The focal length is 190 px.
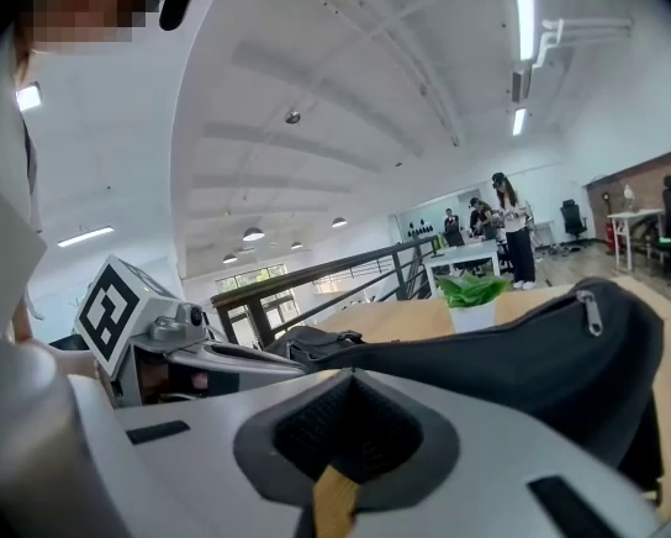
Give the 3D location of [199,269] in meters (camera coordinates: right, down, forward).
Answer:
(-5.057, -0.033, 6.184)

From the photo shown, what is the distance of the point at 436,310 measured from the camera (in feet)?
1.890

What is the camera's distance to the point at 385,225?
6343 millimetres

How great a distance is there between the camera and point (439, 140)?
4.239 meters

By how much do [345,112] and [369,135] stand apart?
1.090 meters

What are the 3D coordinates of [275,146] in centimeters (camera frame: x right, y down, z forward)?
(-128.4, -257.7, 351.2)

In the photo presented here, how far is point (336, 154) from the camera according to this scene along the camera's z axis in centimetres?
448.1

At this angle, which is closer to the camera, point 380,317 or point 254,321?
point 380,317

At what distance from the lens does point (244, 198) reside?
16.343 ft

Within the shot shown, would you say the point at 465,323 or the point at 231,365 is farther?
the point at 465,323

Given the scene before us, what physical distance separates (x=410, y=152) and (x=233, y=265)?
23.766ft

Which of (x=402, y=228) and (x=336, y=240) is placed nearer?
(x=402, y=228)

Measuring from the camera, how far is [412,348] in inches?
5.53

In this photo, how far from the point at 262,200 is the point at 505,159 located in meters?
7.126

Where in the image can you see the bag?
(535, 351)

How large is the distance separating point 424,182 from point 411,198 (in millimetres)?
687

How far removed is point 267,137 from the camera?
319.7 centimetres

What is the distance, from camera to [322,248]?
753.1 centimetres
